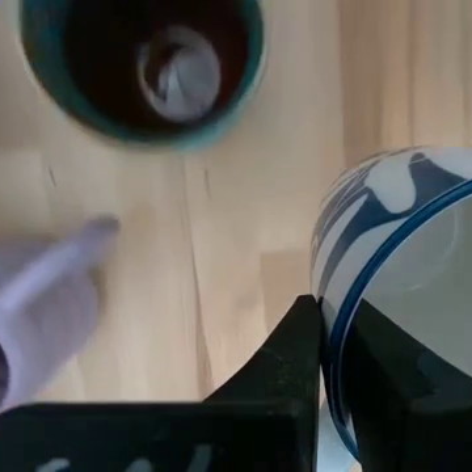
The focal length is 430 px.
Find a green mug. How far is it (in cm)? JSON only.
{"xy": [146, 64], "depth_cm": 26.6}
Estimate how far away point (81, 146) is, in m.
0.28
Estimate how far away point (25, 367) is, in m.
0.20
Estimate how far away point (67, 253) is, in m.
0.20
